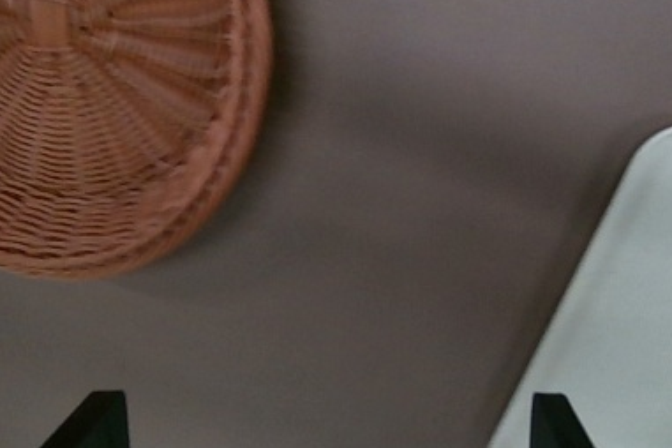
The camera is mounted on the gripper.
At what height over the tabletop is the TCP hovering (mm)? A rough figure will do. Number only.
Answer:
248
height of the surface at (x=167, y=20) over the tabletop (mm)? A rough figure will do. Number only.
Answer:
15
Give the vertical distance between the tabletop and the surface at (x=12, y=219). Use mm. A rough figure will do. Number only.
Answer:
33
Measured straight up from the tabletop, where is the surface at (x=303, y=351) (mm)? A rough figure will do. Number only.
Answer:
0
